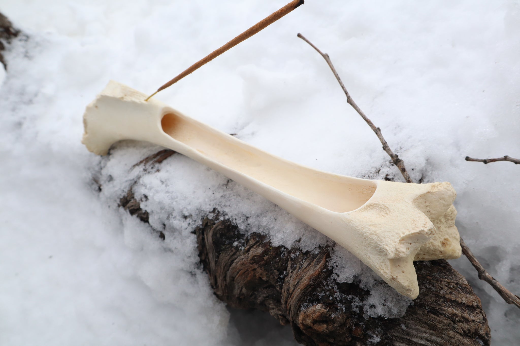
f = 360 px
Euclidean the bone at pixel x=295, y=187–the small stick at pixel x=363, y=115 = 57 millimeters.
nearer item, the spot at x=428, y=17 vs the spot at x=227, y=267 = The spot at x=227, y=267.
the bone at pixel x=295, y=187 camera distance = 202 millimeters.
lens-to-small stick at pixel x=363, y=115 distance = 206 millimeters.
